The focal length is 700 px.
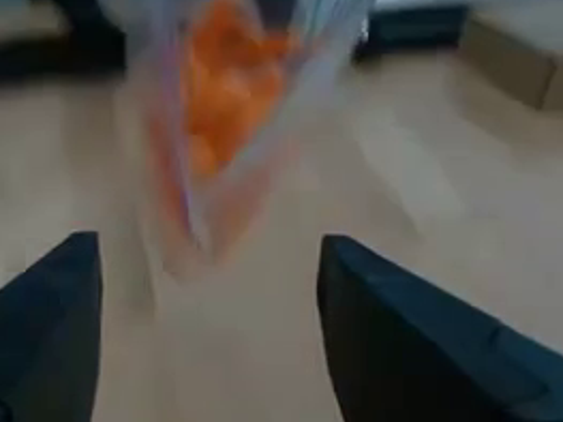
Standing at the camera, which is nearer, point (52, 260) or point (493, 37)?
point (52, 260)

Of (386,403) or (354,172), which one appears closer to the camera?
(386,403)

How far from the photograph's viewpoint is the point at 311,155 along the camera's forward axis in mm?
526

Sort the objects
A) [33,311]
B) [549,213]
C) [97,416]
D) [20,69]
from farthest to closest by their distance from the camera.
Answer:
[20,69] > [549,213] > [97,416] > [33,311]

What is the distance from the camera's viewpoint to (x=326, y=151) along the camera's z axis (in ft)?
1.74

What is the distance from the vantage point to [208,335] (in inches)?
14.88

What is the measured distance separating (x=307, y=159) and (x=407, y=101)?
12.7 cm

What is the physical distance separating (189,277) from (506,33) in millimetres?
364

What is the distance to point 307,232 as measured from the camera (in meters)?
0.46

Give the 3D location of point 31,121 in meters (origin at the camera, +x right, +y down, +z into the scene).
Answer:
(-0.201, -0.072, 0.531)

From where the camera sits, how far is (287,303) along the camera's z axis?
0.40 meters

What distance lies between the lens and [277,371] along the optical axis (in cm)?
36.5

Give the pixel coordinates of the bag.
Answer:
(234, 80)

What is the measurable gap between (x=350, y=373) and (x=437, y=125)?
50.0 centimetres

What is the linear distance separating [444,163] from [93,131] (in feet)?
0.86

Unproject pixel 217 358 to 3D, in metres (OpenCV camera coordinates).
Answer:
(-0.034, 0.076, 0.366)

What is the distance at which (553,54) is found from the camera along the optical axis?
57.9 centimetres

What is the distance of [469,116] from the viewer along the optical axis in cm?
58.8
